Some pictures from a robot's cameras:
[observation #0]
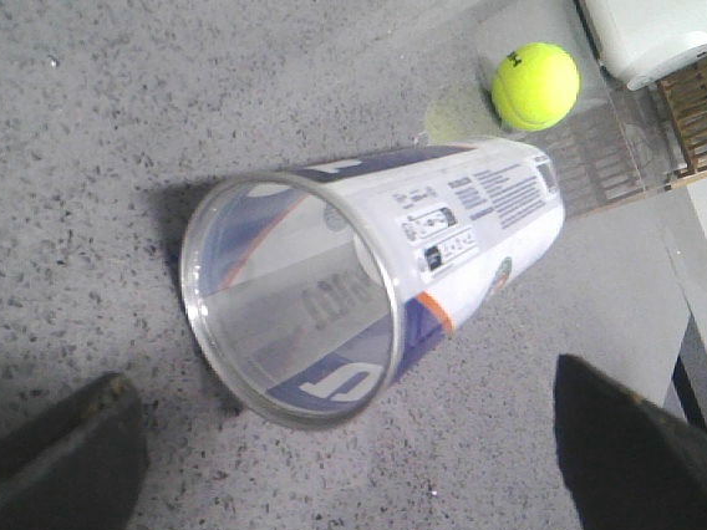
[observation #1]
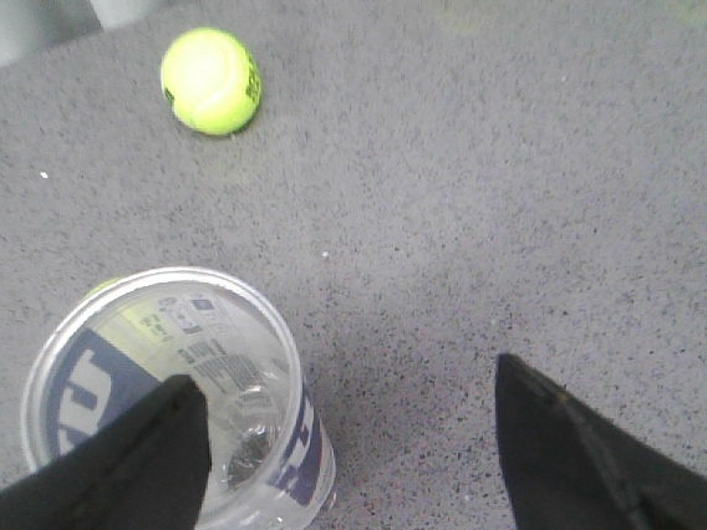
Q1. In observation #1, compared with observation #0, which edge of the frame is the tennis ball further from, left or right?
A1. right

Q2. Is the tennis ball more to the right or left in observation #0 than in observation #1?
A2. right

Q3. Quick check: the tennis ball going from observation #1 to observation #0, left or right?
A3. right

